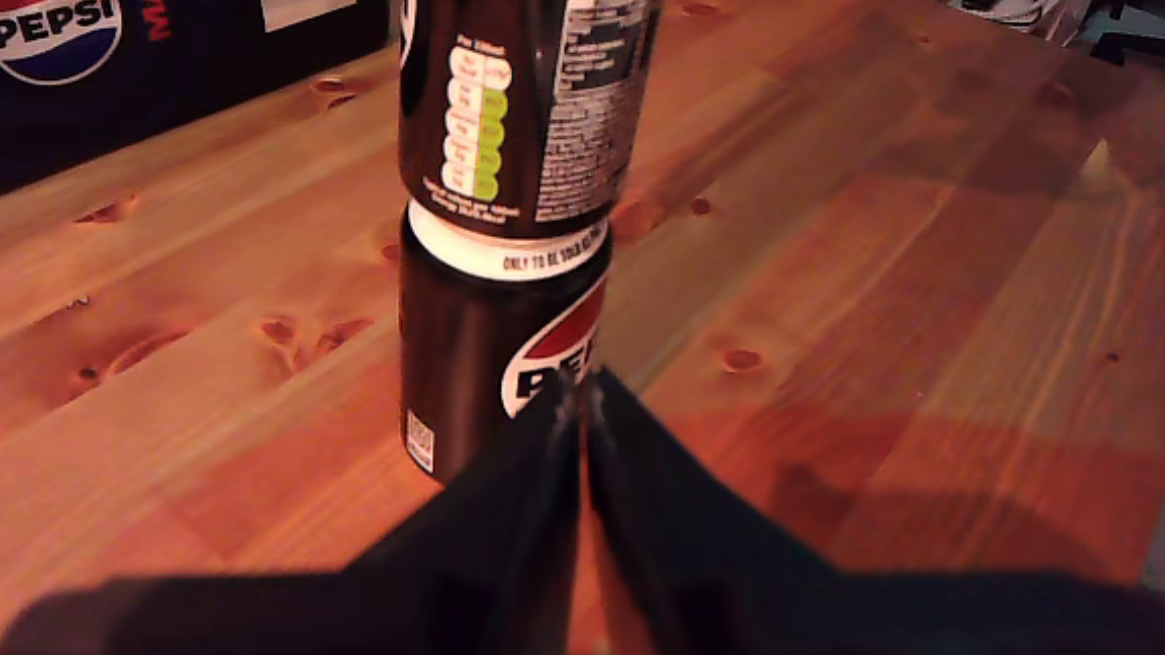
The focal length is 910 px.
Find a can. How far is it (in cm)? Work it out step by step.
Position in the image: (498, 316)
Opposite edges: (401, 339), (588, 359)
Size in the image = √((588 − 401)² + (359 − 339)²) = 188 px
Actual size ≈ 5.8 cm
Depth = focal length × actual size / size in the image = 910 × 5.8 / 188 = 28.1 cm
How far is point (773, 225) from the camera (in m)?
0.454
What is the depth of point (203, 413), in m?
0.332
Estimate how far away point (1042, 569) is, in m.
0.315
